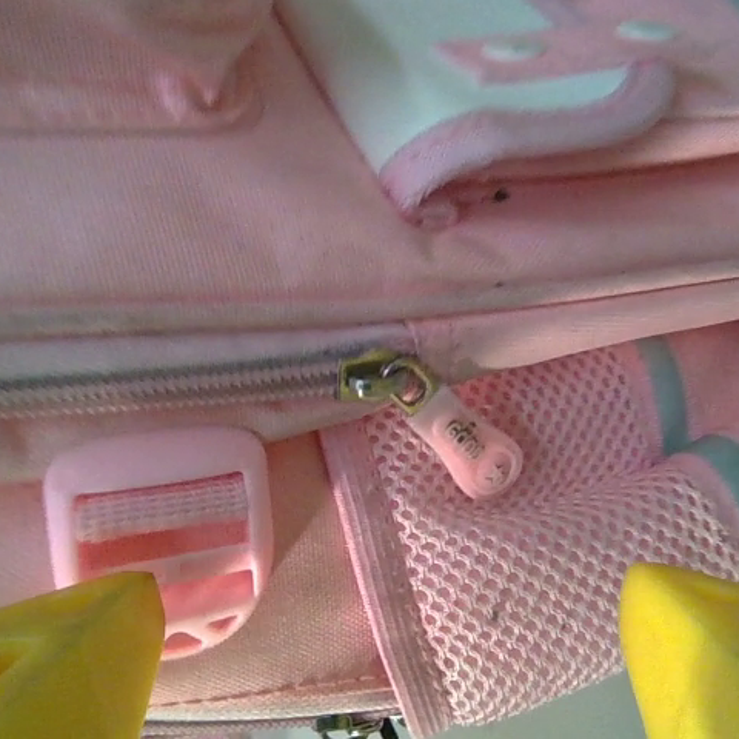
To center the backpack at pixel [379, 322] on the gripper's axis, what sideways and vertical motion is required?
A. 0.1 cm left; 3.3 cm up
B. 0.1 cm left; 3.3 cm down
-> A.
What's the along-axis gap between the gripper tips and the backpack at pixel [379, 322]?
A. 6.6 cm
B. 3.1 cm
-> B.
